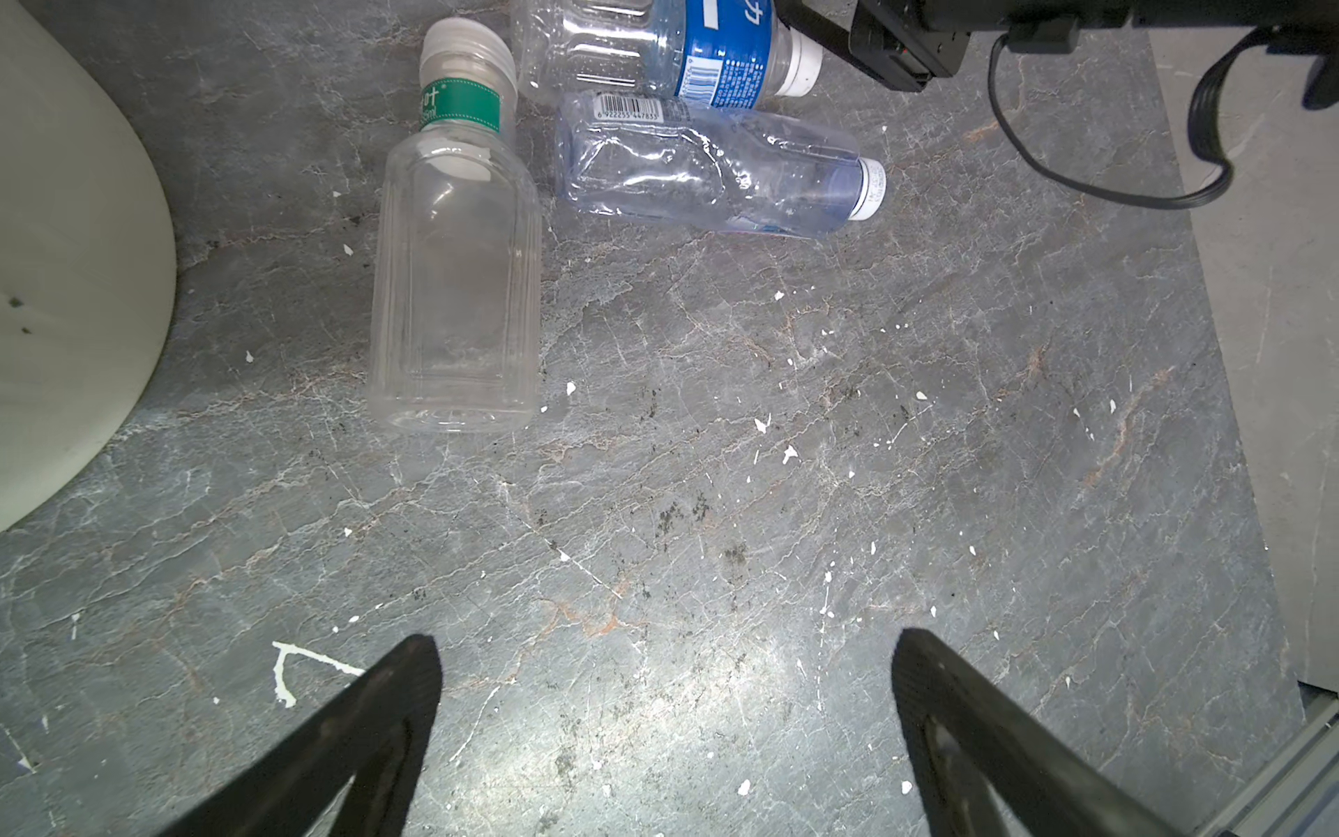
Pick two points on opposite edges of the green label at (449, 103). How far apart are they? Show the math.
Actual size ~ 3.1 cm
Opposite edges: (421, 102), (499, 105)
Size in pixels = sqrt((499 - 421)**2 + (105 - 102)**2) = 78 px
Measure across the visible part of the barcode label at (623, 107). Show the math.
Actual size ~ 3.0 cm
Opposite edges: (595, 106), (662, 109)
Size in pixels = sqrt((662 - 595)**2 + (109 - 106)**2) = 67 px
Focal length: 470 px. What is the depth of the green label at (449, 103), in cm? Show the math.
Depth = focal length * actual size / size in pixels = 470 * 3.1 / 78 = 18.7 cm
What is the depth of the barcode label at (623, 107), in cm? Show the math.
Depth = focal length * actual size / size in pixels = 470 * 3.0 / 67 = 21.0 cm
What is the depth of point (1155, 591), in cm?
38.3
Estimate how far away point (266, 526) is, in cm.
19.2
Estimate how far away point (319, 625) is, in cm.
19.5
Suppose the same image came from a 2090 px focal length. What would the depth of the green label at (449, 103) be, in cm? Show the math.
Depth = focal length * actual size / size in pixels = 2090 * 3.1 / 78 = 83.1 cm
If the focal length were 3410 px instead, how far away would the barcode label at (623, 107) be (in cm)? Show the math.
Depth = focal length * actual size / size in pixels = 3410 * 3.0 / 67 = 152.7 cm
